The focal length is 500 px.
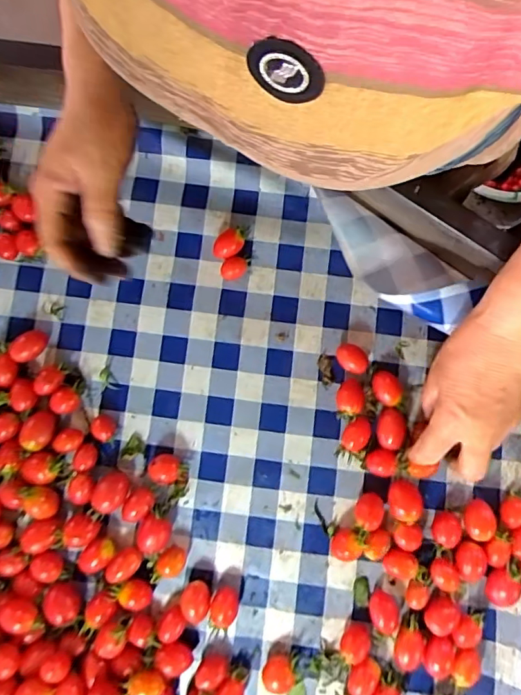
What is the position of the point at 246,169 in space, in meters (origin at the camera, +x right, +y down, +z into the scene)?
(-0.013, -0.173, 0.457)

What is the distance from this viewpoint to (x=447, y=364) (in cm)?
38.0

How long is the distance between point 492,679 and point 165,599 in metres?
0.282

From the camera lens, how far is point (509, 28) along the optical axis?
0.150m

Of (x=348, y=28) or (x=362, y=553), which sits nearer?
(x=348, y=28)

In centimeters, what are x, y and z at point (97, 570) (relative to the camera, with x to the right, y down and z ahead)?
(-13.7, 18.4, 46.1)

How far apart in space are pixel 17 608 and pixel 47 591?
2.4 centimetres

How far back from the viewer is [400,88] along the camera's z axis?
0.610 feet

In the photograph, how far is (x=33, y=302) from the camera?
47.4 centimetres

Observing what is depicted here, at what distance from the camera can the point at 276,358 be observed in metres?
0.462

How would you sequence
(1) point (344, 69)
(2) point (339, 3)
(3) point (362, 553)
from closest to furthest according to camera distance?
(2) point (339, 3)
(1) point (344, 69)
(3) point (362, 553)

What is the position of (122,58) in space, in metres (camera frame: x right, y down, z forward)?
(-0.077, -0.162, 0.259)

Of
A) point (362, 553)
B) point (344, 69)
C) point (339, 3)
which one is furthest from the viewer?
point (362, 553)

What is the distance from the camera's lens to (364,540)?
1.448ft

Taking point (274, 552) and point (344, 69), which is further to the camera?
point (274, 552)

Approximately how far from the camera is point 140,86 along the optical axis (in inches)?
10.81

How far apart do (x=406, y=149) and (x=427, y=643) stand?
0.413 metres

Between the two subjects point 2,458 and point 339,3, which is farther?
point 2,458

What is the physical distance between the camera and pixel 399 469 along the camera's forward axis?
448mm

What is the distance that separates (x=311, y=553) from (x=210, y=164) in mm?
363

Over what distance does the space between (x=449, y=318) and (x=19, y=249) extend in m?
0.388

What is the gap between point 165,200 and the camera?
1.521ft

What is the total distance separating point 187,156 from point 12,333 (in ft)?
0.765
